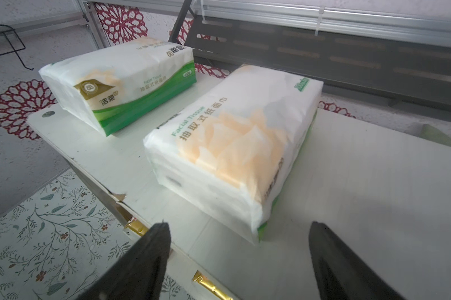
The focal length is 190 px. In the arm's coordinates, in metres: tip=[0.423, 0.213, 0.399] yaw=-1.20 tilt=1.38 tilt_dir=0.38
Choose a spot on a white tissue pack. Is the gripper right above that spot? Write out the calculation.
White tissue pack: at (221, 152)
Spot straight below the gripper: (241, 264)
Gap right in the picture ≈ -0.009 m
Gap up in the picture ≈ 0.031 m
Picture right, in the arm's axes = (cos(yaw), sin(yaw)) = (cos(-1.20), sin(-1.20)) = (0.362, -0.932)
Picture up, in the arm's axes = (-sin(yaw), cos(yaw)) = (0.932, 0.362)
Move = gap right * picture right + gap up * picture up = -0.009 * (0.362, -0.932) + 0.031 * (0.932, 0.362) = (0.026, 0.020) m
New position = tip + move = (0.423, 0.213) + (0.026, 0.020) = (0.449, 0.233) m
Distance to move = sqrt(0.026^2 + 0.020^2) = 0.033 m
Lined up (within 0.02 m)? 0.033 >= 0.02, so no
